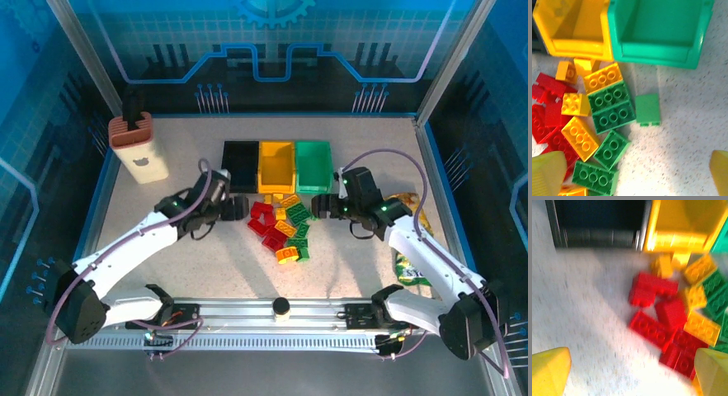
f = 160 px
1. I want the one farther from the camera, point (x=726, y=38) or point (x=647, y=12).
Probably point (x=647, y=12).
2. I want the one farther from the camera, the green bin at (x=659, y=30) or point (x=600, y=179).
Probably the green bin at (x=659, y=30).
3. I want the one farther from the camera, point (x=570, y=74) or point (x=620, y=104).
Probably point (x=570, y=74).
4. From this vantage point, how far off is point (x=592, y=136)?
Looks like 24 centimeters.
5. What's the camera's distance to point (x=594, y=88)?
Roughly 26 centimeters from the viewpoint.
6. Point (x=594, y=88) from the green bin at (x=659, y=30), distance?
That's roughly 14 centimeters.
